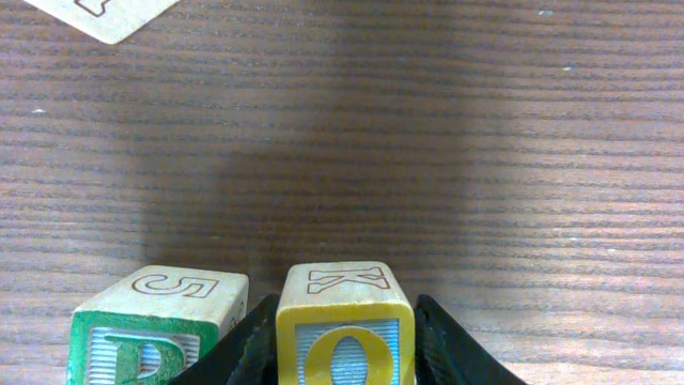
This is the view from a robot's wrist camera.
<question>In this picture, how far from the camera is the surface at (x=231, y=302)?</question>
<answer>8.3 cm from the camera.</answer>
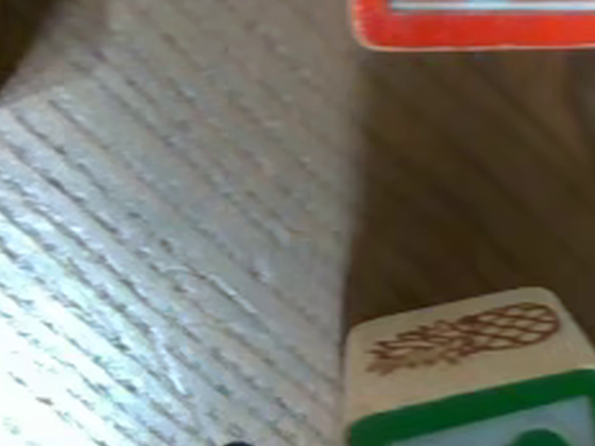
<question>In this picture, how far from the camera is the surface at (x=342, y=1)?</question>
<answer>10.9 cm from the camera.</answer>
